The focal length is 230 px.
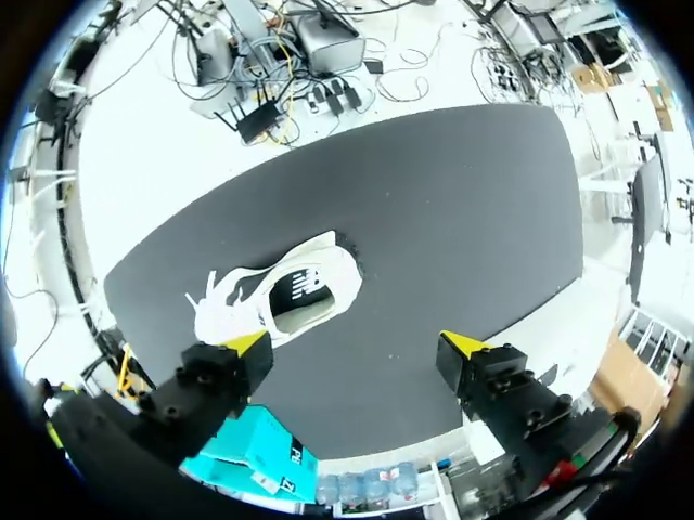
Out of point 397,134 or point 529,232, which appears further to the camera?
point 529,232

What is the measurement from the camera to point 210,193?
29.2cm

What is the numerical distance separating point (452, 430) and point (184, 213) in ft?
2.537

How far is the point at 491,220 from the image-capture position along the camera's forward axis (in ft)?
1.021

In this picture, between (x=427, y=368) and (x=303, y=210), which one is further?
(x=427, y=368)

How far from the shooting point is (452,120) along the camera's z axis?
0.908 feet

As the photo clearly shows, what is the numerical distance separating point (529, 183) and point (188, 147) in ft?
4.750

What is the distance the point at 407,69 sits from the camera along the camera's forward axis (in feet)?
2.900

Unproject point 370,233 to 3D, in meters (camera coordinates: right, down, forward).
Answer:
(0.025, -0.029, 0.311)

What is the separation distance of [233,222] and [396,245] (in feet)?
0.783

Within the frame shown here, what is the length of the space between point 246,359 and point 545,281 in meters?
0.509

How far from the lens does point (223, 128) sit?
89.7 cm

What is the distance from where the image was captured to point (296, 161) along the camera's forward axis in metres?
0.287

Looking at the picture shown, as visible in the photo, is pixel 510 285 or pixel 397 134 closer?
pixel 397 134

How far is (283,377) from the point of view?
1.202 feet

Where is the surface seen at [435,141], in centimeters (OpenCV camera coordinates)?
(12.0, -16.3, 28.4)

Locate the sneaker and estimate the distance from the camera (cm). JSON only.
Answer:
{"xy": [287, 298], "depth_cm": 31.4}

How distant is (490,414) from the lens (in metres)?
0.047
